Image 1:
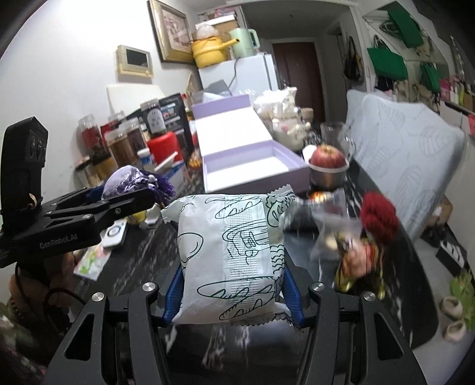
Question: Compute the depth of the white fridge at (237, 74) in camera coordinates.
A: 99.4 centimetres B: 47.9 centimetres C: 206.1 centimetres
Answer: A

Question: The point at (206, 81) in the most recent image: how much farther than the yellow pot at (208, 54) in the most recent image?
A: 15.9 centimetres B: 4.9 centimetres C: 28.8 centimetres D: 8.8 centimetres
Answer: A

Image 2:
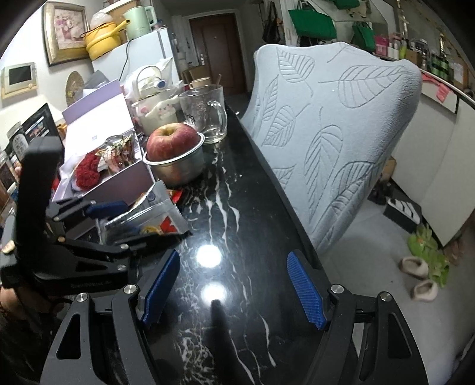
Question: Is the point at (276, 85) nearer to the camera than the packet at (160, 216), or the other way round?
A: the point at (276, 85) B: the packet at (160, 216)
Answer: B

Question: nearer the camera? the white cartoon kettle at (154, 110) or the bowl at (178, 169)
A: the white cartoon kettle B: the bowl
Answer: B

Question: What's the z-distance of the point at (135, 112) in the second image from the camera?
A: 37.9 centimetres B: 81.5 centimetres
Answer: A

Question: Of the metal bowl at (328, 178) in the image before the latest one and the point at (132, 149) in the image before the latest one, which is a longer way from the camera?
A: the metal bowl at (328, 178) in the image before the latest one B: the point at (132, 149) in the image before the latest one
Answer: B

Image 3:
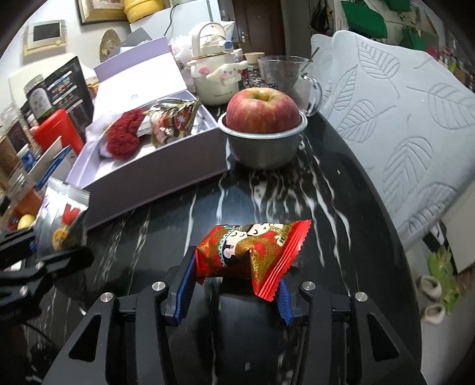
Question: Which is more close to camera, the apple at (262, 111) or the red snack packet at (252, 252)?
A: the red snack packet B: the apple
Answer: A

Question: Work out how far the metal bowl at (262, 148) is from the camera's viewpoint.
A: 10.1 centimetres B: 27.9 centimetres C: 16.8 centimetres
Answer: C

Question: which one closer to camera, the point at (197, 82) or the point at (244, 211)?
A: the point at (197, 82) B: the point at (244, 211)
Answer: B

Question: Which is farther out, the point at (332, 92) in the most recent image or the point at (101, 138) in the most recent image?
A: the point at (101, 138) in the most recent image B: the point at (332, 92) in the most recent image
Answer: B

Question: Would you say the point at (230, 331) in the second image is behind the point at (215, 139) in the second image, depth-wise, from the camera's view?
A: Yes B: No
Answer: B

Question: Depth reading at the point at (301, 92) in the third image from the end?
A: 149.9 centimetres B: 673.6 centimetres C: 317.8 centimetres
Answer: C

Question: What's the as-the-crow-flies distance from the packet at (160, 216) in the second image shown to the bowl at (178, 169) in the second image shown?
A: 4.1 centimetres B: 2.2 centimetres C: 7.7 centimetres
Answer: C

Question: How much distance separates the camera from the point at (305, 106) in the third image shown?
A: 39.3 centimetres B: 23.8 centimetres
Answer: B

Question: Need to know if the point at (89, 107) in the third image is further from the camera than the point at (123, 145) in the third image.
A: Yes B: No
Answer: A

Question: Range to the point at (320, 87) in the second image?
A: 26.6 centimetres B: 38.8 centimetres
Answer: A

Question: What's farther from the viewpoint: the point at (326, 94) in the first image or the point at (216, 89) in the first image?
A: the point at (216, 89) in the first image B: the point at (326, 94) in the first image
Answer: B

